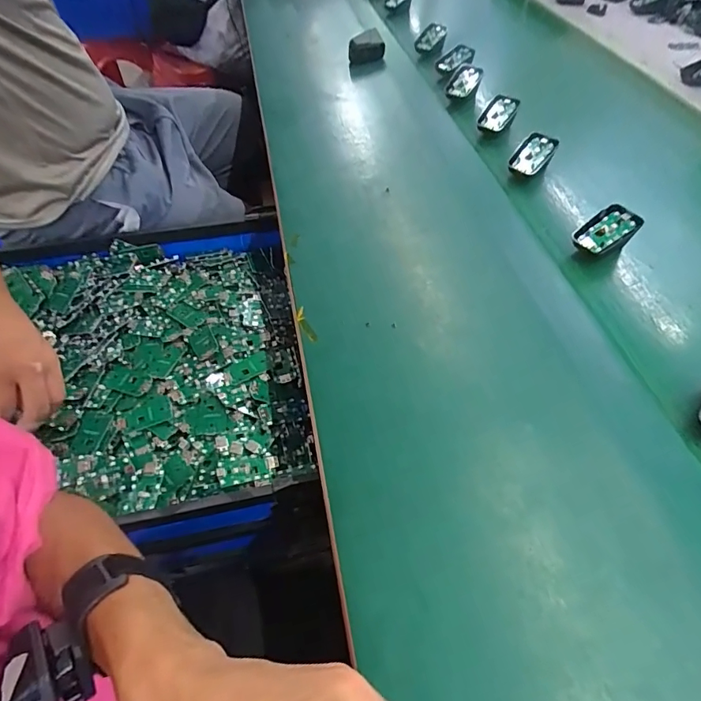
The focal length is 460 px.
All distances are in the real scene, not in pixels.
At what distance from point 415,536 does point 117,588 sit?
0.20 meters

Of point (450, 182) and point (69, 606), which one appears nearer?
point (69, 606)

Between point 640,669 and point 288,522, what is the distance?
0.33m

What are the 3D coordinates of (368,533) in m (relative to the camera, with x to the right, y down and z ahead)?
(0.014, 0.140, 0.350)

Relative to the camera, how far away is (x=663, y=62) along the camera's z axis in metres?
0.87

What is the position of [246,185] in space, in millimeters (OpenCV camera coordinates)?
(-240, -380, 1054)

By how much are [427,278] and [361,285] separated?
74 millimetres

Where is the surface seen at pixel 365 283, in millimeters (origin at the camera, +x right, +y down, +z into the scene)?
(17, -74, 501)

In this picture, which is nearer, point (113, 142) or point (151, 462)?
point (151, 462)

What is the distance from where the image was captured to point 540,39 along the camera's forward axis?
1.19m

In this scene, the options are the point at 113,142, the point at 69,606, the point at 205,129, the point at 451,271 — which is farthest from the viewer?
the point at 205,129

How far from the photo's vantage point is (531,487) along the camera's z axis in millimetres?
360

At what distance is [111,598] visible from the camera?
9.95 inches

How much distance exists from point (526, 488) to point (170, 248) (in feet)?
1.93

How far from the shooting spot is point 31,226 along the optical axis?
0.68 m

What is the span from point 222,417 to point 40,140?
0.47m

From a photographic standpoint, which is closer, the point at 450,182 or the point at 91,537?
the point at 91,537

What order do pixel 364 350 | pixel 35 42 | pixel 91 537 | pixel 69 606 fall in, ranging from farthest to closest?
1. pixel 35 42
2. pixel 364 350
3. pixel 91 537
4. pixel 69 606

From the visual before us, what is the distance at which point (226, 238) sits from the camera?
2.303ft

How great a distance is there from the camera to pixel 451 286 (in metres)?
0.49

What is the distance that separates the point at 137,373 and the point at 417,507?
0.40m

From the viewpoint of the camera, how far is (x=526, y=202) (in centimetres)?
61.2

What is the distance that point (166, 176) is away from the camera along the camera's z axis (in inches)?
29.49
